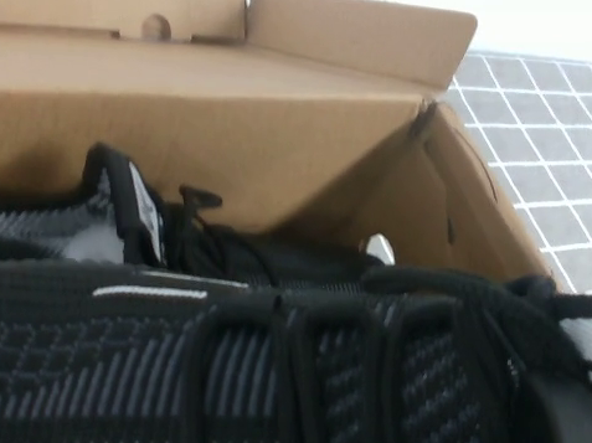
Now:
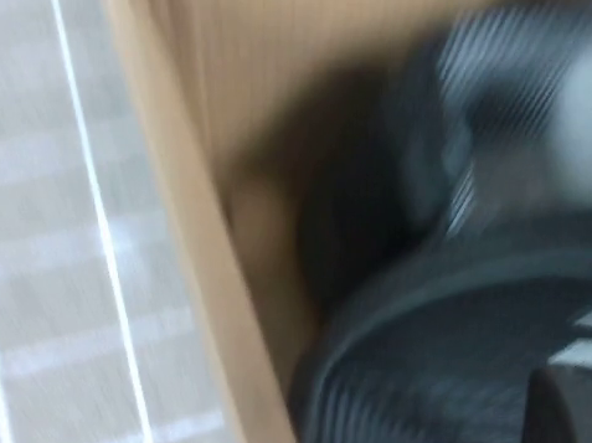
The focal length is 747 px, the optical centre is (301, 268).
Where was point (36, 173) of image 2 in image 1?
out of view
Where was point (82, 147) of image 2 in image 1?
out of view
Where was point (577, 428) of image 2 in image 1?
on the gripper
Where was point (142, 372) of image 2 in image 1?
out of view
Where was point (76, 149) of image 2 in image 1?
out of view
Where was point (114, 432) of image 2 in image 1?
out of view
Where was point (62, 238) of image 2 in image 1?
out of view
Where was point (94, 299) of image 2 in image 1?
out of view
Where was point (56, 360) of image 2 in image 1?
out of view
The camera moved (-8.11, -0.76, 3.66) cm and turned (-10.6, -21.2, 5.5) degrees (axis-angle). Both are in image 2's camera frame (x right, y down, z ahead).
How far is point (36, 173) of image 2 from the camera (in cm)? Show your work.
In image 1: out of view, so can't triangulate
Estimated depth ~ 32.4 cm
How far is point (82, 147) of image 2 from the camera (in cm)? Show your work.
In image 1: out of view, so can't triangulate
Estimated depth ~ 33.2 cm
